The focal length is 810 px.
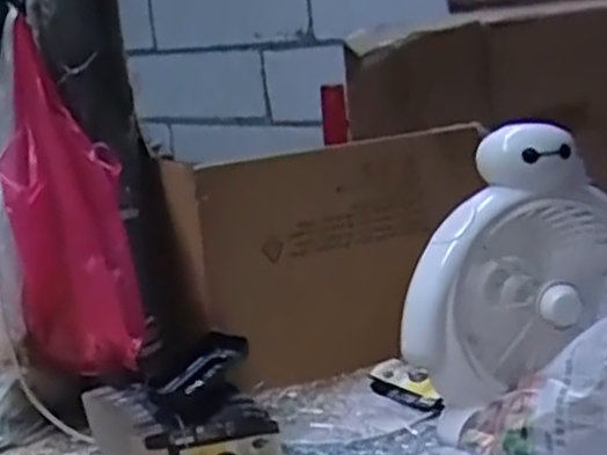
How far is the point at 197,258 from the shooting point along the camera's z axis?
858mm

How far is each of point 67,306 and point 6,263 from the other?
6.8cm

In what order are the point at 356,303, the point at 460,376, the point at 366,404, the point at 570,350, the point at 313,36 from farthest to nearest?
1. the point at 313,36
2. the point at 356,303
3. the point at 366,404
4. the point at 460,376
5. the point at 570,350

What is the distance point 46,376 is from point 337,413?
1.023ft

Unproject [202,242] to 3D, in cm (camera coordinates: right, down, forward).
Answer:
(-10.6, 1.6, 84.5)

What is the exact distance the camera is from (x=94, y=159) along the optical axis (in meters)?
0.753

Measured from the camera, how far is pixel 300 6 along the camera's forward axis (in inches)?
79.61

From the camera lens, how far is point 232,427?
2.241 feet

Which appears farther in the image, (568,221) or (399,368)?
(399,368)

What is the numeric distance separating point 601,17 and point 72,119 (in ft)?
3.110

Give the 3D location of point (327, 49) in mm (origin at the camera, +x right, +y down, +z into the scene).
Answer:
(56, -425, 1946)

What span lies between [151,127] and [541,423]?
6.430 feet

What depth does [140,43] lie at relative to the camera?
2462mm

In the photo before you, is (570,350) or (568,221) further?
(568,221)

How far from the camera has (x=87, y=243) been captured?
746 mm

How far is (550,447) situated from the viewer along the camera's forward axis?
568mm

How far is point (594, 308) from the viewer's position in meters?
0.860

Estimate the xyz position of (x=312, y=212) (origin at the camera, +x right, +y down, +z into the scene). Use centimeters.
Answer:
(0.9, -1.6, 88.7)

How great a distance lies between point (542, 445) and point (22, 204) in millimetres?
479

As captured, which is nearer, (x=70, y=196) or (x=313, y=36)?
(x=70, y=196)

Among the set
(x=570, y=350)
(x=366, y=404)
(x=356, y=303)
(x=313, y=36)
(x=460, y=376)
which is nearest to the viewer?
(x=570, y=350)

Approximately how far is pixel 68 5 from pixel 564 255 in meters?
0.535

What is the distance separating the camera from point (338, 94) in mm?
1935
